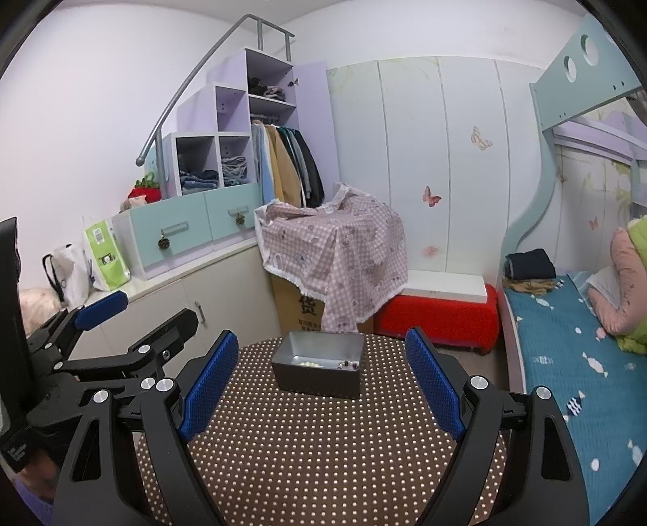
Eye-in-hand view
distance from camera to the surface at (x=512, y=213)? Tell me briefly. That's 117cm.
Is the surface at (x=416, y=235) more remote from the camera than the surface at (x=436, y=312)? yes
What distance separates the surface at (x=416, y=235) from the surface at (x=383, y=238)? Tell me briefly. That's roughly 40cm.
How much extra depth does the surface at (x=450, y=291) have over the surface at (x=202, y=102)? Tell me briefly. Depth difference is 28cm.
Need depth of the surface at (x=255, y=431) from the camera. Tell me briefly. 31cm.
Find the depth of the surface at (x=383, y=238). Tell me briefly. 131cm from the camera.
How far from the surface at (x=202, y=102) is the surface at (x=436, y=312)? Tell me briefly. approx 173cm
